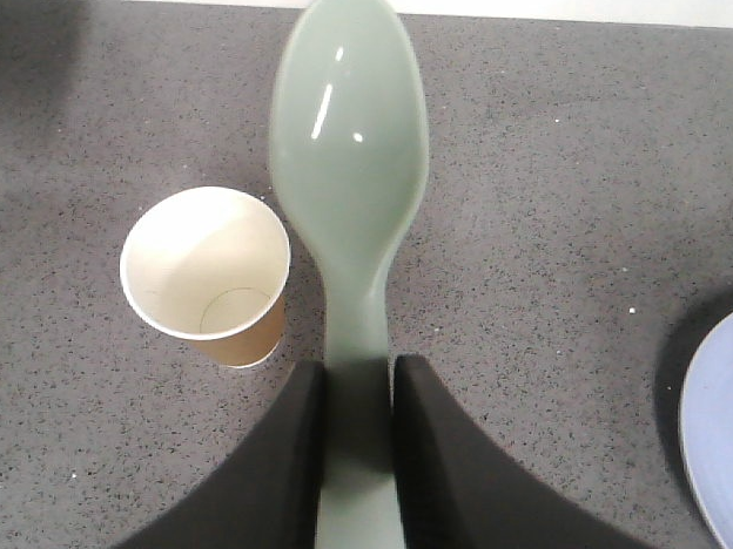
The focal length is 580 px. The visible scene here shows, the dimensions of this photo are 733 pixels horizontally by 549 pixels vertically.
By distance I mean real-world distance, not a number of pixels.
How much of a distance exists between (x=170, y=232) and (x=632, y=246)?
13.69 inches

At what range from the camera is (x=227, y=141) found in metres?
0.484

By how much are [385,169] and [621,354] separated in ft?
1.129

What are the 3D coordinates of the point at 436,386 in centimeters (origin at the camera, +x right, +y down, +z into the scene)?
(1.2, 2.0, 10.3)

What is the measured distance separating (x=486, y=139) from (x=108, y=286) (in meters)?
0.329

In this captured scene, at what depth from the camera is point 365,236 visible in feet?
0.459

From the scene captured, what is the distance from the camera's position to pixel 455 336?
1.400 ft

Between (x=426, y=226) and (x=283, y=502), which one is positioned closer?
(x=283, y=502)

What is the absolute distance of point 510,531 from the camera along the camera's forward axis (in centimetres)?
6.3

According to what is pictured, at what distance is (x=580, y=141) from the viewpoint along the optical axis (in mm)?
502

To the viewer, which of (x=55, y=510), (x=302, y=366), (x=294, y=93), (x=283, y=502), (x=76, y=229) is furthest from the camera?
(x=76, y=229)

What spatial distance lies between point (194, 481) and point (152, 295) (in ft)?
0.445

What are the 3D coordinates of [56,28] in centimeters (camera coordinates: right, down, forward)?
(-28.7, -22.9, 52.7)

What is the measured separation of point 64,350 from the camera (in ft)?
1.349

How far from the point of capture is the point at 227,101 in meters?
0.500

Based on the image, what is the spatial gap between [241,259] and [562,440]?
249 mm

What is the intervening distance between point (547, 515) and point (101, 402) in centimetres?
39.1

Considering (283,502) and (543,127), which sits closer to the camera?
(283,502)

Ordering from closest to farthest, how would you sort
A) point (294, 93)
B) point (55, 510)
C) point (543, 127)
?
point (294, 93), point (55, 510), point (543, 127)

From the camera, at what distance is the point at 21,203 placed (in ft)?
1.497

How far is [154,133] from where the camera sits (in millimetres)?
485

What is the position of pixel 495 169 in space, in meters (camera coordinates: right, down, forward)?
(0.108, -0.089, 0.486)

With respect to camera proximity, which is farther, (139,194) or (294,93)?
(139,194)
